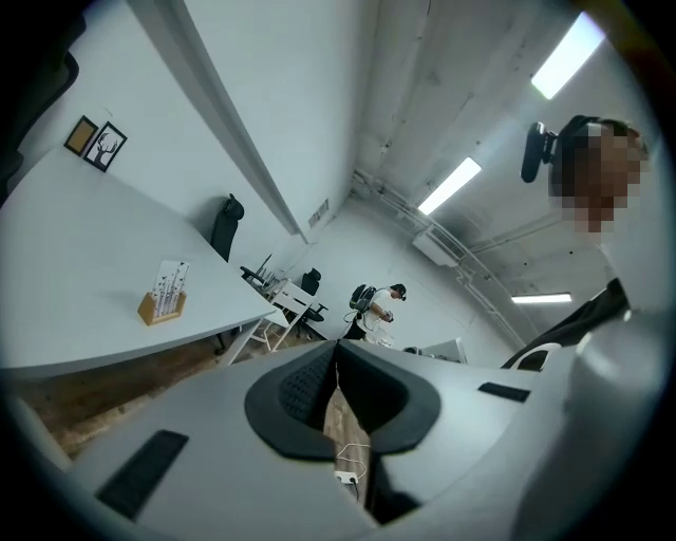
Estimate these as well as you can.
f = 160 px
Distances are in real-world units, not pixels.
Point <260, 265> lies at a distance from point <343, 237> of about 1.70 m.
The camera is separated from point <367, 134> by 1.81 m.
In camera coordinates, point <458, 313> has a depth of 3.00 m.
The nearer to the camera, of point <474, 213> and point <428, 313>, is point <474, 213>.
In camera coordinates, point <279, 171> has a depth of 1.25 m.
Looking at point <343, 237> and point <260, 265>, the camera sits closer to point <260, 265>.
